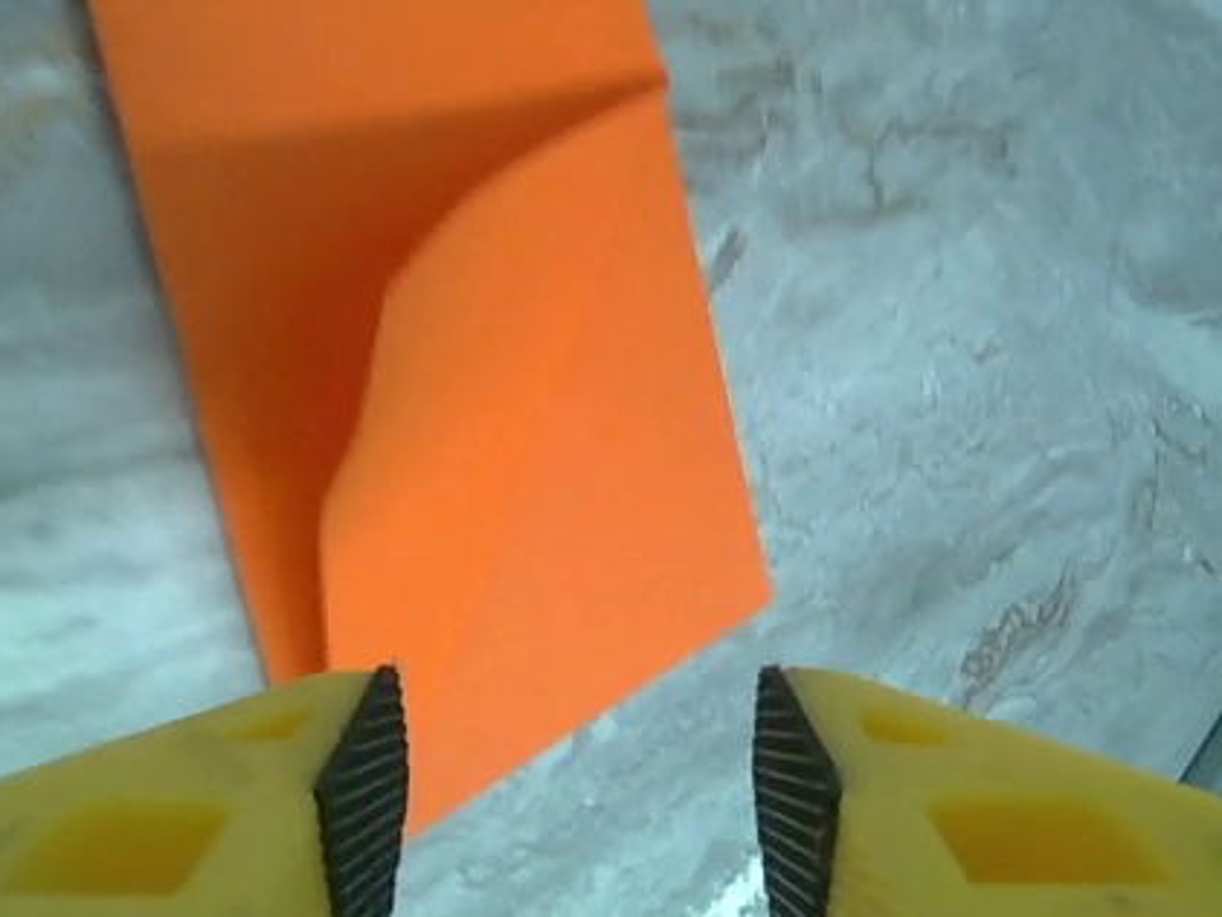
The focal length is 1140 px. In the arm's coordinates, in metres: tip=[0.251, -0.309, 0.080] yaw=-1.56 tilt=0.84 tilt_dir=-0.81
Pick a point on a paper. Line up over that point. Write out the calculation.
Paper: at (404, 161)
Going straight down, the gripper lands at: (239, 612)
Offset right in the image ≈ 0.023 m
Offset up in the image ≈ 0.062 m
Image right, in the arm's axes = (cos(yaw), sin(yaw)) = (cos(-1.56), sin(-1.56)) = (0.011, -1.000)
Image up, in the arm's axes = (-sin(yaw), cos(yaw)) = (1.000, 0.011)
Move = offset right × image right + offset up × image up = 0.023 × (0.011, -1.000) + 0.062 × (1.000, 0.011) = (0.062, -0.022) m
Goal = tip + move = (0.251, -0.309) + (0.062, -0.022) = (0.313, -0.331) m
Distance to move = √(0.062² + (-0.022)²) = 0.066 m
Lined up to begin with (within 0.02 m)? 0.066 ≥ 0.02, so no
